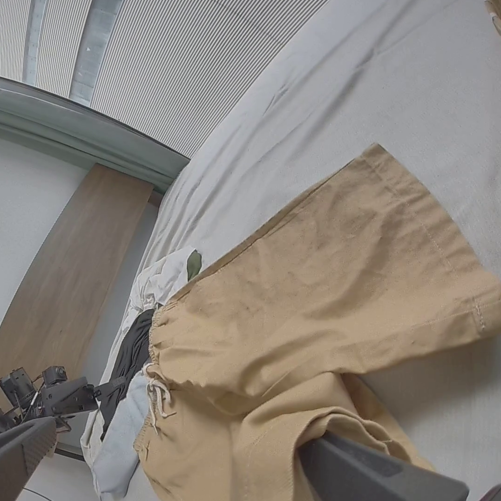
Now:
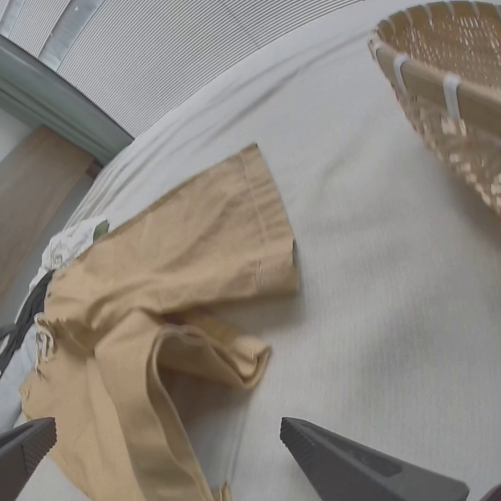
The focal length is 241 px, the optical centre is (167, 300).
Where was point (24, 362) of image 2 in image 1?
[133, 414]
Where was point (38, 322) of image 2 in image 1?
[147, 373]
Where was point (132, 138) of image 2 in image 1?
[187, 158]
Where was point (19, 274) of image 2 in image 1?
[104, 313]
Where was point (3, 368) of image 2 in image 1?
[108, 419]
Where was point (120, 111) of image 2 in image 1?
[169, 135]
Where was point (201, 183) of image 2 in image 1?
[323, 198]
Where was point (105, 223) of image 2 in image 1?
[196, 254]
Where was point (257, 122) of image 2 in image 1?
[359, 117]
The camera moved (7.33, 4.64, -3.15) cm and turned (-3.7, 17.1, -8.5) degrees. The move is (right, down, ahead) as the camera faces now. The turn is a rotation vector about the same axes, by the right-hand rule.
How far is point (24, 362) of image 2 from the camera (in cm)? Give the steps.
Same point in image 1: (133, 414)
Lens distortion: too large to triangulate
Estimated depth ~ 47.1 cm
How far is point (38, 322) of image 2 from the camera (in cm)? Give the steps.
Same point in image 1: (147, 373)
Lens distortion: too large to triangulate
Estimated depth ~ 43.4 cm
